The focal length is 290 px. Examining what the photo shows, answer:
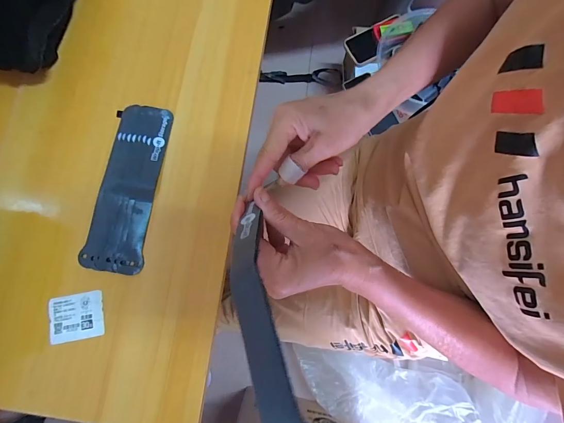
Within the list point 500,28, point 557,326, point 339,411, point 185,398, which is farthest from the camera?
point 339,411

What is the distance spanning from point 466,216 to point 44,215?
0.440m

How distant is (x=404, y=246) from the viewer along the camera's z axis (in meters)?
0.331

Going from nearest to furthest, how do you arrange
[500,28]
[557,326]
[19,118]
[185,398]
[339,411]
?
[557,326] → [500,28] → [185,398] → [19,118] → [339,411]

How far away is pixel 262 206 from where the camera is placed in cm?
23.0

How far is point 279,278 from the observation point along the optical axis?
0.219m

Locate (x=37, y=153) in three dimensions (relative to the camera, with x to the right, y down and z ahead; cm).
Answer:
(-29.9, -7.1, 35.9)

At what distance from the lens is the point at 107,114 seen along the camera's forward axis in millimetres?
367

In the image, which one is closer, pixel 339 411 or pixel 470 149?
pixel 470 149

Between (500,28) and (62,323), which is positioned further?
(62,323)

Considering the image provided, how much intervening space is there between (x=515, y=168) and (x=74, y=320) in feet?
1.420

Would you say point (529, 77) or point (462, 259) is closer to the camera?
point (529, 77)

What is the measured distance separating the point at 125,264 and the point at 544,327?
1.219ft

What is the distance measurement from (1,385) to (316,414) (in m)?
0.619

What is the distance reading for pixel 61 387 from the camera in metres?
0.317

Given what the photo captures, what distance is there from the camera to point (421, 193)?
296 millimetres

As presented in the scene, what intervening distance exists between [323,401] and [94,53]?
0.795 meters

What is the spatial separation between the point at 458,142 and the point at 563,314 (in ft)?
0.468

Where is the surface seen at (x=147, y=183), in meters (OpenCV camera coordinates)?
(-0.160, -0.033, 0.348)

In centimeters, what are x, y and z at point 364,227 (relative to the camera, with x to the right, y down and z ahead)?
(11.1, 2.1, 39.6)

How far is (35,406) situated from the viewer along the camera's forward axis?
12.26 inches

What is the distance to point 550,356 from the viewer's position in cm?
18.8

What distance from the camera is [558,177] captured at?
0.563 ft
